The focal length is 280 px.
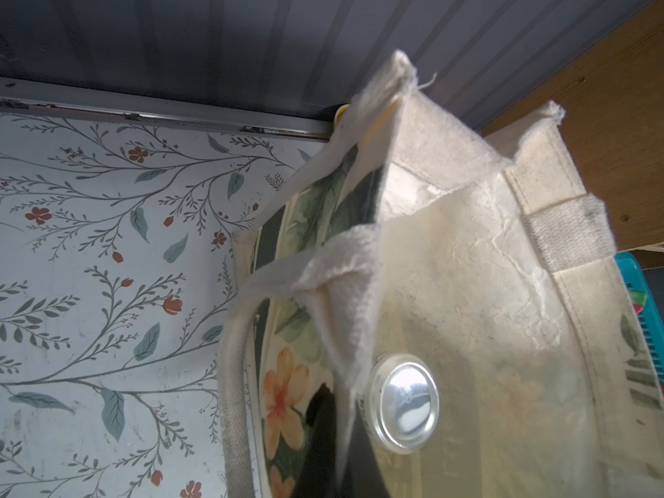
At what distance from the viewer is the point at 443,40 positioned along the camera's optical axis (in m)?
0.323

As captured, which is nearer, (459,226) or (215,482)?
(459,226)

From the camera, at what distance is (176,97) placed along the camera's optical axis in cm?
33.3

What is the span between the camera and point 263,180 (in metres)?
0.333

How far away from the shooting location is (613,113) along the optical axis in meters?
0.347

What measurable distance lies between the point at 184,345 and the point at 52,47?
0.278 metres

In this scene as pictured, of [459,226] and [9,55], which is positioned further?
[9,55]

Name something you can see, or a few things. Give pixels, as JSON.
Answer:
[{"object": "can", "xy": [406, 403]}]

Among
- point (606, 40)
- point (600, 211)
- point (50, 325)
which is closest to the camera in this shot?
point (600, 211)

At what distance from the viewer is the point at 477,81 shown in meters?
0.397

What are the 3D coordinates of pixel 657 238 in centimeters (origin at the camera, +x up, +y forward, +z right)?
(1.1, 30.9, 37.0)

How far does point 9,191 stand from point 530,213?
0.406 metres

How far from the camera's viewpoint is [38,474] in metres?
0.208

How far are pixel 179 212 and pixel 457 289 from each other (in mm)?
271

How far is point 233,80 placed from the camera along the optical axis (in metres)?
0.326

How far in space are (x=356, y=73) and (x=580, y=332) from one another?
335mm

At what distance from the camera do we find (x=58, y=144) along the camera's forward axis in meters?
0.260

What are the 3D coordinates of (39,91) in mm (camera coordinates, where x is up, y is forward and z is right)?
(142, 273, -281)
